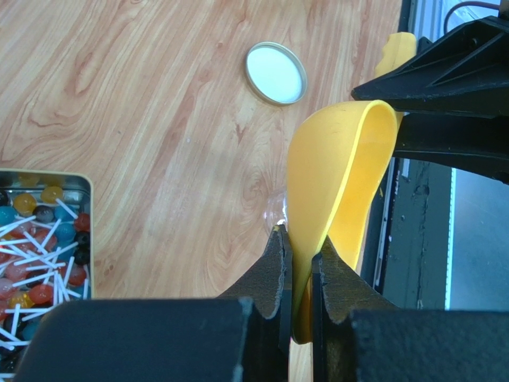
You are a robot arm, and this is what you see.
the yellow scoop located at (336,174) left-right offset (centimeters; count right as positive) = +1.1
